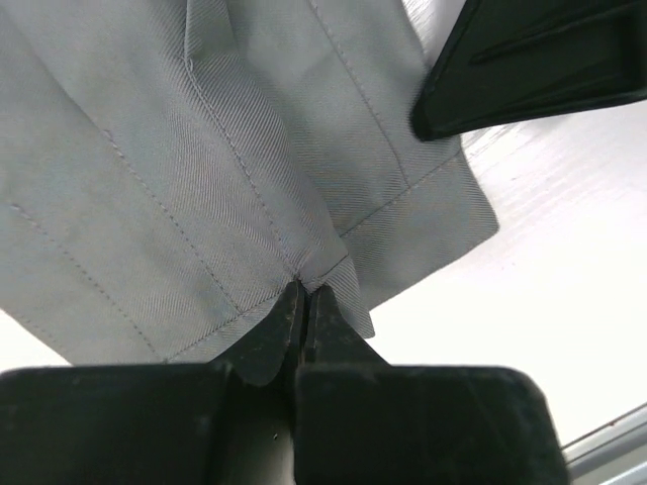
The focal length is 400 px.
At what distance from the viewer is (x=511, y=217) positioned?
185mm

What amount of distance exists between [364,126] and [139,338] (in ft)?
0.491

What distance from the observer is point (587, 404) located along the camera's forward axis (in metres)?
0.224

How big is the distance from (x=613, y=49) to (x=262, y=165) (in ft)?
0.396

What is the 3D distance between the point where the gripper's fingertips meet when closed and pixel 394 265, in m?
0.056

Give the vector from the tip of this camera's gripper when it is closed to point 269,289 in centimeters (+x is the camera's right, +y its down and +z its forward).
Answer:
(-2.0, 0.3, 3.4)

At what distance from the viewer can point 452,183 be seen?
175 mm

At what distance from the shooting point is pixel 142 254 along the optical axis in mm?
182

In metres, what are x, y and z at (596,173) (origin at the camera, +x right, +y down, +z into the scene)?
(0.122, -0.034, 0.177)

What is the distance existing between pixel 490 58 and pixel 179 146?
12.1 centimetres

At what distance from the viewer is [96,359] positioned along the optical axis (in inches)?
7.87

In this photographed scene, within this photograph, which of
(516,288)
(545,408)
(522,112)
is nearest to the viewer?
(545,408)

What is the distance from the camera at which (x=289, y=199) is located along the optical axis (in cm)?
16.7

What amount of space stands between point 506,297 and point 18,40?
238 mm

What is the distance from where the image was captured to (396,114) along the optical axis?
16.3 cm

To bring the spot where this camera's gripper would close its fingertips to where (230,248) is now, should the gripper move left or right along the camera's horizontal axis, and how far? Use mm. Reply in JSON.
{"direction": "left", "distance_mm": 37}

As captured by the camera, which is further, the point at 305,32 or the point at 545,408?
the point at 305,32

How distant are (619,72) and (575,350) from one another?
0.508 ft

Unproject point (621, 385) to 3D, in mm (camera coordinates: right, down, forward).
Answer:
(164, 76, 218)

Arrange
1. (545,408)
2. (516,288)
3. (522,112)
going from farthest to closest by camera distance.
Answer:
(516,288)
(522,112)
(545,408)

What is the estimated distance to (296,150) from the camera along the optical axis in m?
0.168

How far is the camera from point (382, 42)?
152 mm

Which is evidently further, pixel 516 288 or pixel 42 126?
pixel 516 288

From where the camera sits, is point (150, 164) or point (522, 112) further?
point (150, 164)

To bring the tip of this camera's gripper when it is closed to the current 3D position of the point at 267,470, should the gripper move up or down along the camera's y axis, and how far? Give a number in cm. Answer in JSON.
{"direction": "down", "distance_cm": 2.0}

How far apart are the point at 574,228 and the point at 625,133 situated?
0.045 m

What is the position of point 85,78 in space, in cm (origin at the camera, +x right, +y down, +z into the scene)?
(-9.2, -6.5, 14.9)
